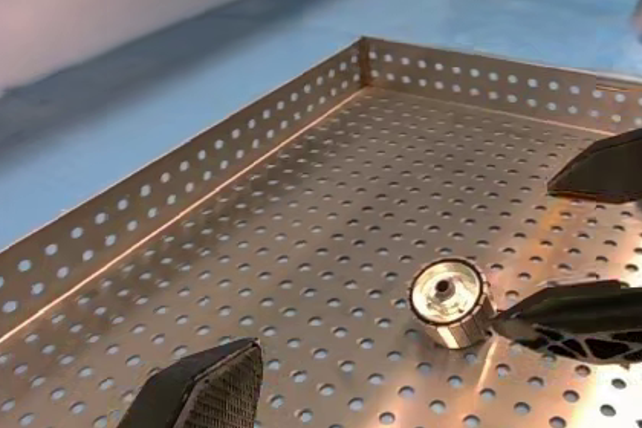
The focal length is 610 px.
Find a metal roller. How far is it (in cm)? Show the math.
Position in the image: (453, 309)
Endpoints: (429, 264), (478, 341)
Apparent size = √((478 − 429)² + (341 − 264)²) = 91 px
Actual size ≈ 4.2 cm
Depth = focal length × actual size / apparent size = 610 × 4.2 / 91 = 28.2 cm
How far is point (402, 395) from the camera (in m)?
0.25
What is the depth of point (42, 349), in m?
0.28
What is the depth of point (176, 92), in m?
0.51
